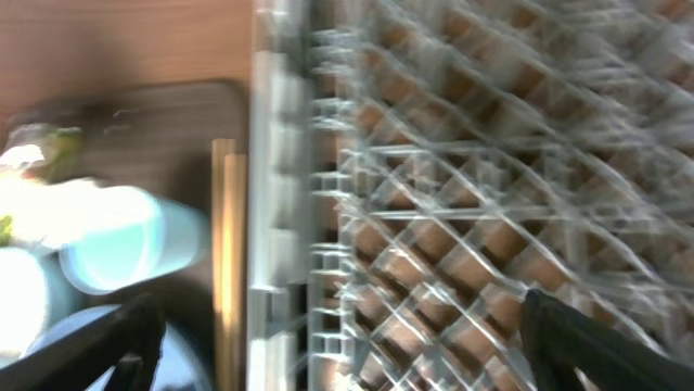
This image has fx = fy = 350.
Depth-wise, along the approach, the cup located at 143,239 lies in front of the fingers by 6.3 in.
The lateral offset of the cup located at 143,239 from the gripper fingertips is 6.1 in left.
